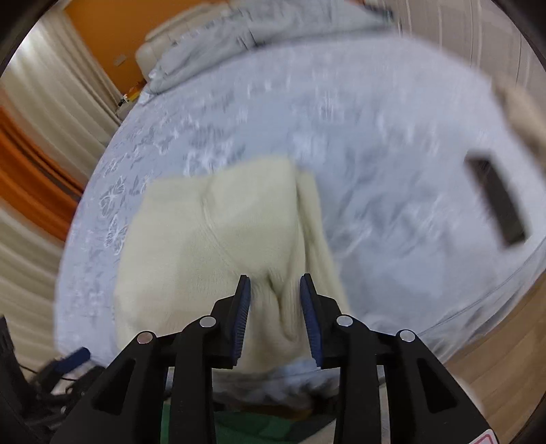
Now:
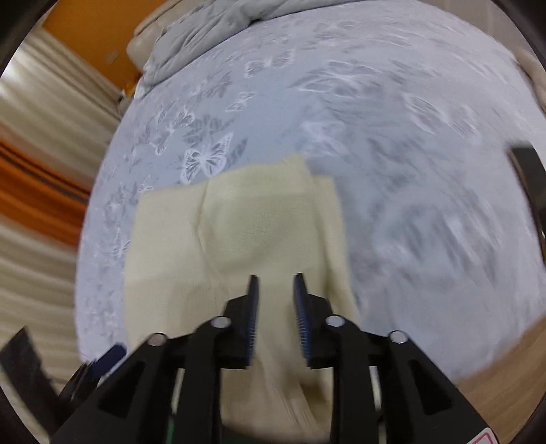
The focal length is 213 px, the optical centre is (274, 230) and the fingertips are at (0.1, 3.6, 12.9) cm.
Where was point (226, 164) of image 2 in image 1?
[226, 164]
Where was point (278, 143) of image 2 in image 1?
[271, 150]
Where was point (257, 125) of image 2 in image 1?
[254, 135]
